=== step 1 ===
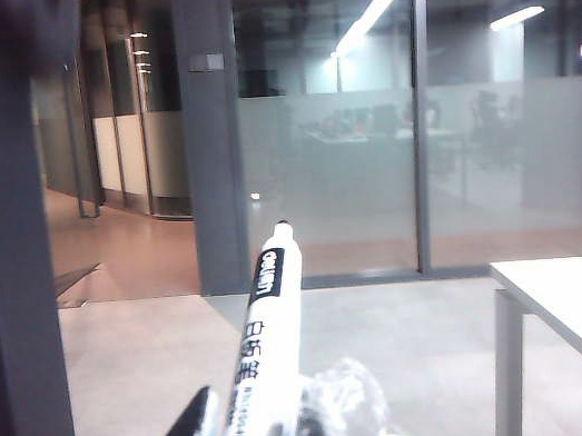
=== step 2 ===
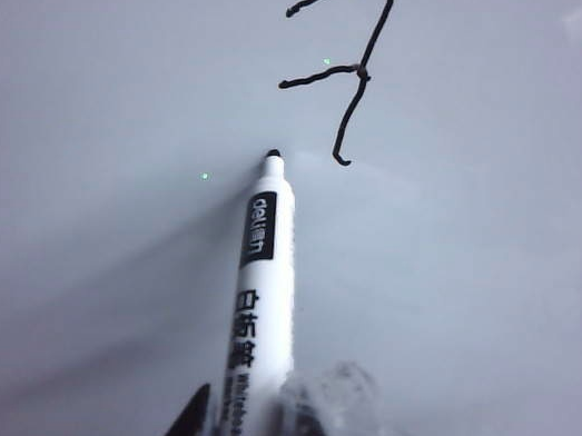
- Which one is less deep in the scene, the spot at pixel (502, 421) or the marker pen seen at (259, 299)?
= marker pen seen at (259, 299)
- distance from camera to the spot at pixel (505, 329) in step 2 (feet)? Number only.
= 0.5
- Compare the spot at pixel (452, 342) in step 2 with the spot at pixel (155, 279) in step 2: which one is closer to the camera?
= spot at pixel (452, 342) in step 2
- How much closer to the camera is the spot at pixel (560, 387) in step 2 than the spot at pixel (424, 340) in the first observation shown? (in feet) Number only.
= 6.5
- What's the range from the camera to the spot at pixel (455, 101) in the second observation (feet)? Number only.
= 0.5
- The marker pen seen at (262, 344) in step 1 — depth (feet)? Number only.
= 0.4
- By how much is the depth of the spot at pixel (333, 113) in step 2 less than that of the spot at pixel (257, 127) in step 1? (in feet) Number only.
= 8.1
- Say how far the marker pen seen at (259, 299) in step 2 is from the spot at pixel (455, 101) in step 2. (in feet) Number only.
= 0.3
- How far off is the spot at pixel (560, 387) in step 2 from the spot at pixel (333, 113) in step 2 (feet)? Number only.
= 0.4
